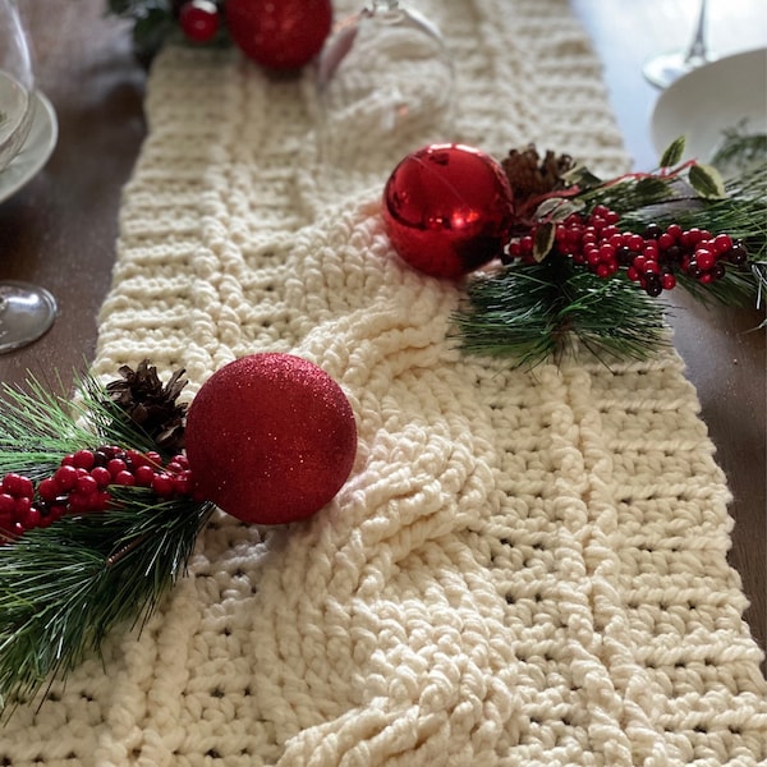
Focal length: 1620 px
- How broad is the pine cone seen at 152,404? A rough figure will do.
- I'd put it at 36 millimeters.
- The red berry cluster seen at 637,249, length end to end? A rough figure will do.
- Around 124 millimeters, longest side.
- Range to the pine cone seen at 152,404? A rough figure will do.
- 814 millimeters.
